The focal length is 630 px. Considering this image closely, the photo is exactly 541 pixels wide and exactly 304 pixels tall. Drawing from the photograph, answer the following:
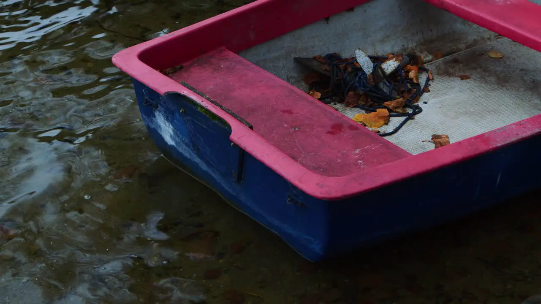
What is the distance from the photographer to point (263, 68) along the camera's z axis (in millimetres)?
3922

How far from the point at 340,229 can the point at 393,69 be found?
1.55 m

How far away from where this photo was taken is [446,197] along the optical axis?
280 cm

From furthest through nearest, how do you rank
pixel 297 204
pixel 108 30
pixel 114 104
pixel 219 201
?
pixel 108 30, pixel 114 104, pixel 219 201, pixel 297 204

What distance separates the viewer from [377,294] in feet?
9.43

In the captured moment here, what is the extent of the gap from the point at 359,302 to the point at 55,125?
7.54 ft

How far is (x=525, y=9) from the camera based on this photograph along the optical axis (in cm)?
372

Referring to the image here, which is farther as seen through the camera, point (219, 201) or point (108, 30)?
point (108, 30)

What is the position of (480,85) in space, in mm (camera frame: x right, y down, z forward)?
(1338, -426, 4012)

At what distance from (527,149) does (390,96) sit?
1.07 meters

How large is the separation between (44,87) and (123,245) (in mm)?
1744

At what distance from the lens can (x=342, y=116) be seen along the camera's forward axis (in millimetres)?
3146

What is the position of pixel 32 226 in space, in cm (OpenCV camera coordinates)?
(-123, 38, 326)

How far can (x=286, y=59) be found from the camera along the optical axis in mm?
3945

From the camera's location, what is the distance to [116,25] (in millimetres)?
5172

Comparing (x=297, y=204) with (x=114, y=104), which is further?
(x=114, y=104)

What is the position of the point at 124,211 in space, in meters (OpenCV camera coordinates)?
(-0.78, 0.32, 3.36)

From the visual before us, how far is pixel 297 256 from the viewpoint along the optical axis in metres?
3.06

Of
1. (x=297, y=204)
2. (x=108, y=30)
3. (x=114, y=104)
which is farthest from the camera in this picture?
(x=108, y=30)

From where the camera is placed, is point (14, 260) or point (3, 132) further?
point (3, 132)

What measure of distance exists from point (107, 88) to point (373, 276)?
2.39 meters

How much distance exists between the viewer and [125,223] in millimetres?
3281

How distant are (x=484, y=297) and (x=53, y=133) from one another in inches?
105
